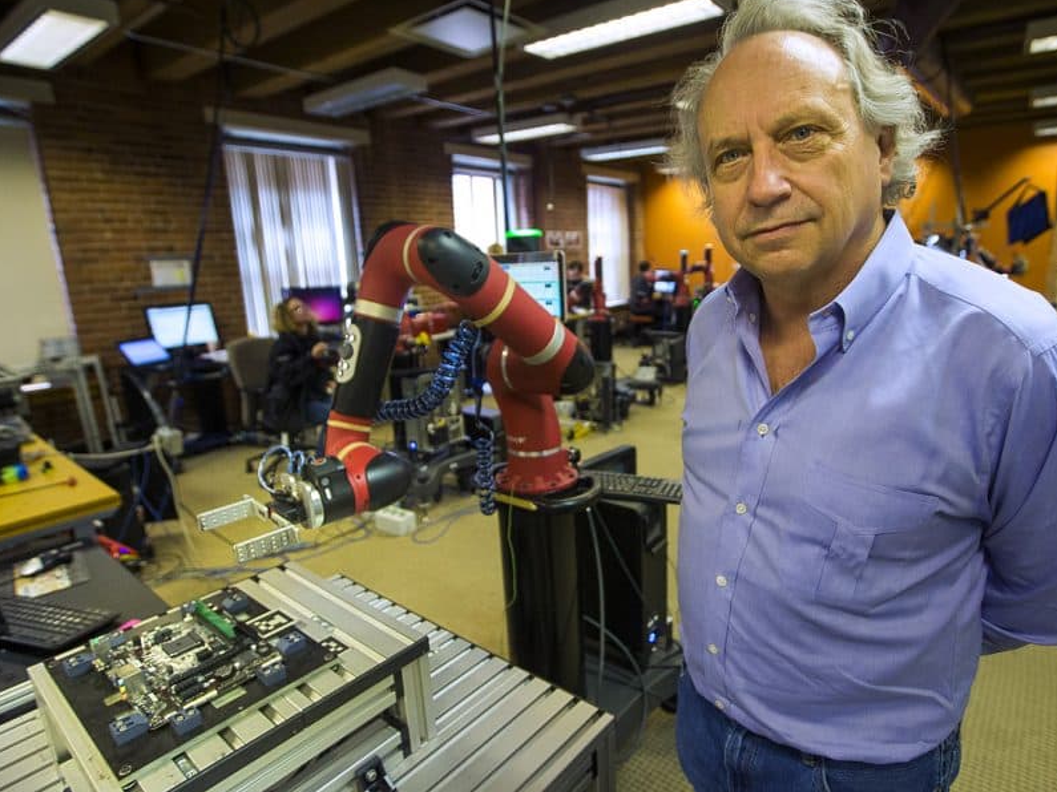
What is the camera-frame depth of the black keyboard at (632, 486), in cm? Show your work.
Opposite edges: (583, 473), (681, 484)
Actual size across the view ~ 29.4 cm
Size in the image = sqrt((681 - 583)**2 + (484 - 473)**2) = 99 px
Focal length ~ 610 px
Distance = focal length * actual size / size in the image = 610 * 29.4 / 99 = 181.2 cm
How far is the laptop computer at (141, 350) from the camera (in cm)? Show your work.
Opposite edges: (122, 356), (166, 350)
Actual size across the view ~ 34.1 cm
Size in the image = sqrt((166 - 122)**2 + (356 - 350)**2) = 44 px
Distance = focal length * actual size / size in the image = 610 * 34.1 / 44 = 472.8 cm
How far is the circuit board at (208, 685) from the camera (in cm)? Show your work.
Opposite edges: (111, 770), (340, 641)
Actual size across the view ~ 34.4 cm
Size in the image = sqrt((340 - 111)**2 + (770 - 641)**2) = 263 px
Distance = focal length * actual size / size in the image = 610 * 34.4 / 263 = 79.8 cm
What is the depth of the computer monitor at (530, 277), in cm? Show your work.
Opposite edges: (557, 251), (557, 318)
Actual size across the view ~ 25.6 cm
Size in the image = 318 - 251 = 67 px
Distance = focal length * actual size / size in the image = 610 * 25.6 / 67 = 233.1 cm
